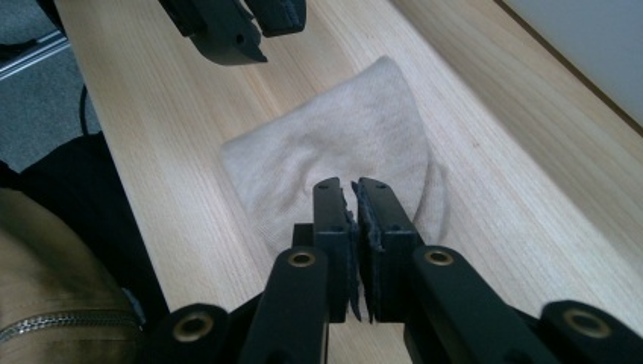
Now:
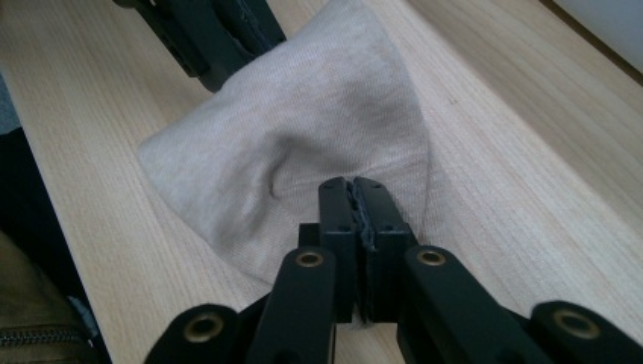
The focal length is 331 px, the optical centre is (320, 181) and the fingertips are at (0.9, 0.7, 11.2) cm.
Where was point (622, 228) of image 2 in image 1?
[620, 262]
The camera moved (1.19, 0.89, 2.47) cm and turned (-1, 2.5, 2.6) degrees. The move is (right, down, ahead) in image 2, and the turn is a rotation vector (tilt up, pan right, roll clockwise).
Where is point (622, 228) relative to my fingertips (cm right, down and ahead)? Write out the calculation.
Same point in image 1: (620, 262)
Lens distortion: small
With the camera's turn undone = (620, 262) rotated by (1, -2.5, -2.6) degrees = (597, 240)
Parallax in x = 597 - 622 = -25 px
Pixels from centre = 597 - 320 = 277 px
Depth = (focal length * move right - pixels from centre * move ahead) / parallax = (331 * 1.19 - 277 * 2.47) / (-25) = (393.89 - 684.19) / (-25) = -290.3 / (-25) = 11.6 cm
Right of the camera = (x - centre x) * depth / focal length = (622 - 320) * 11.6 / 331 = 10.6 cm
Down from the camera = (y - centre y) * depth / focal length = (228 - 181) * 11.6 / 331 = 1.6 cm
From the fingertips = (right, down, depth) - fingertips = (10.6, 1.6, 11.6) - (0.9, 0.7, 11.2) = (9.7, 0.9, 0.4) cm
Is that point where the fingertips would close? no
